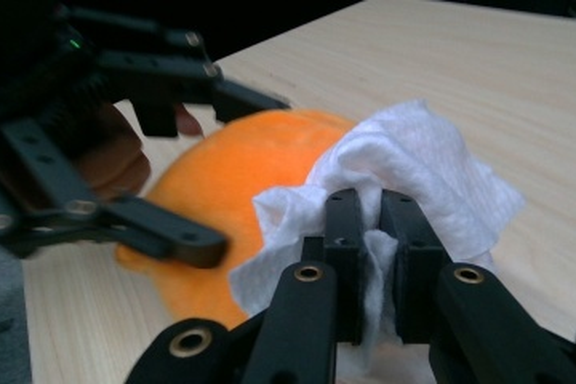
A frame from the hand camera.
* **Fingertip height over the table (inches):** 4
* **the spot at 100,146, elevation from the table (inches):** 4
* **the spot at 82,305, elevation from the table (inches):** 0
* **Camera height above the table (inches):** 7
